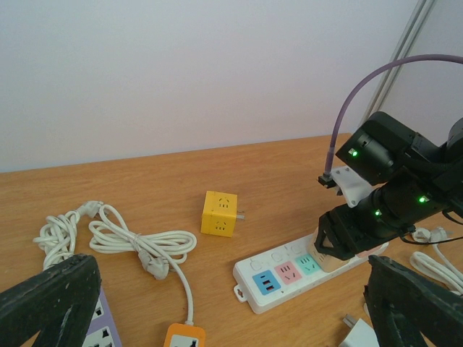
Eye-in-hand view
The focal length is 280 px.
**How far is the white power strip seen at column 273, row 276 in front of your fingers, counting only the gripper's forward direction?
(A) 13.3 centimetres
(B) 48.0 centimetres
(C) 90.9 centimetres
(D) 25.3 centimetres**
(D) 25.3 centimetres

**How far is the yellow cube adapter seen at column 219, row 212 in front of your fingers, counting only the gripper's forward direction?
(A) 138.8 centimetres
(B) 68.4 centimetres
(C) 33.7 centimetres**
(C) 33.7 centimetres

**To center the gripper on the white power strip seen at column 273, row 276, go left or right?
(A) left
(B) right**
(B) right

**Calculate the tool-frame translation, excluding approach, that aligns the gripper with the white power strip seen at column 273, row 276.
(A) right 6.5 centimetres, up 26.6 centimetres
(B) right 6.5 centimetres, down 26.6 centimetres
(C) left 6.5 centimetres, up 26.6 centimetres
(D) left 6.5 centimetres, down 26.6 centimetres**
(B) right 6.5 centimetres, down 26.6 centimetres

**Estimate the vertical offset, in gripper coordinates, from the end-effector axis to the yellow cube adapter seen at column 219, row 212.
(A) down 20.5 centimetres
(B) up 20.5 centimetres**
(A) down 20.5 centimetres

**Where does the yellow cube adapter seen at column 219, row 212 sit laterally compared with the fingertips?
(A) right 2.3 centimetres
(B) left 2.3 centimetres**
(B) left 2.3 centimetres

